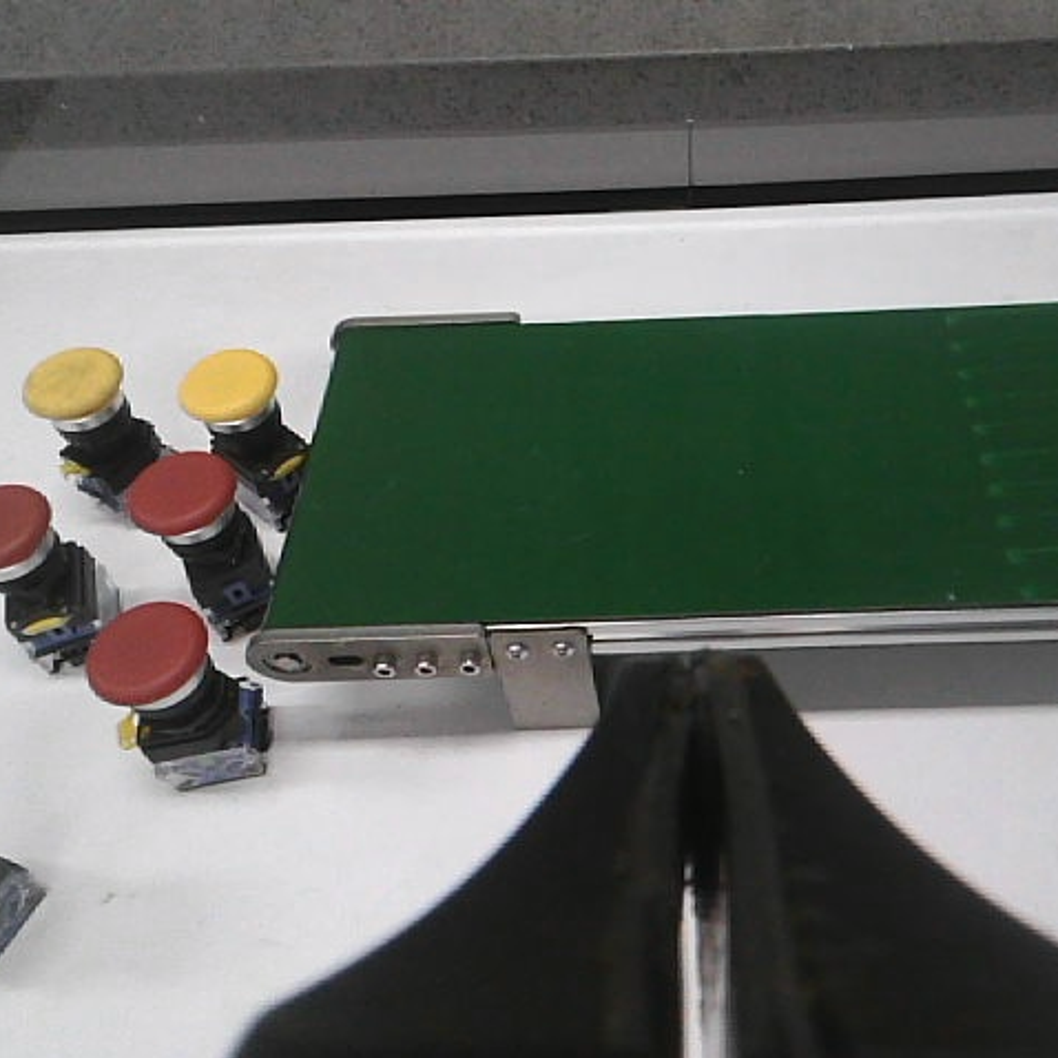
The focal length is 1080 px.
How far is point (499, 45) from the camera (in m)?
0.54
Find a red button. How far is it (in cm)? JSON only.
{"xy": [149, 651], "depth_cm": 35.6}
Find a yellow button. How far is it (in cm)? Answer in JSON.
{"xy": [76, 381], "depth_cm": 43.6}
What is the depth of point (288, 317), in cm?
56.8
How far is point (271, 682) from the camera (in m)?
0.43
